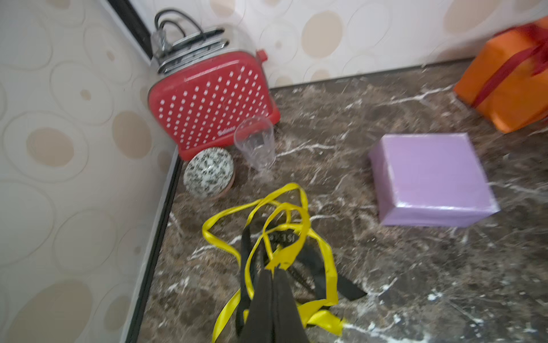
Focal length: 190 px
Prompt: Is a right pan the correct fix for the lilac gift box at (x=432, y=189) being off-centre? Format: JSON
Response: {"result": "yes"}

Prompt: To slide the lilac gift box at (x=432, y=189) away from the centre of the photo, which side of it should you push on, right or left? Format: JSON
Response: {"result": "left"}

